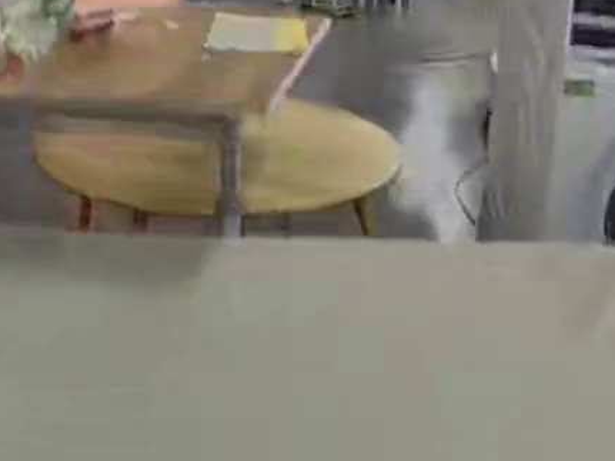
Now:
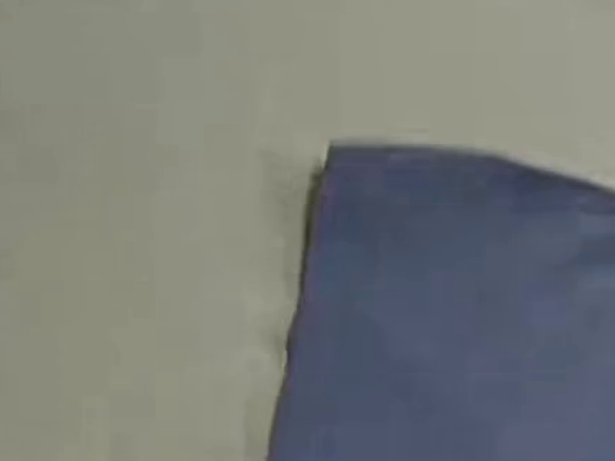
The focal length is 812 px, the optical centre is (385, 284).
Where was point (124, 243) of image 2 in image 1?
out of view
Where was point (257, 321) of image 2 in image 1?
out of view
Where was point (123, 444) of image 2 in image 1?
out of view
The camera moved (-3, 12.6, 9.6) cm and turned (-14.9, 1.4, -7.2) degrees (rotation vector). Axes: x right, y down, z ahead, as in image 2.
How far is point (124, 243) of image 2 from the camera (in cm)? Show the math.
Same point in image 1: out of view, so can't triangulate
Depth by eye ≈ 34.1 cm
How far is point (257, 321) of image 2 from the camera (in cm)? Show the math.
Same point in image 1: out of view, so can't triangulate
Depth by eye ≈ 32.4 cm
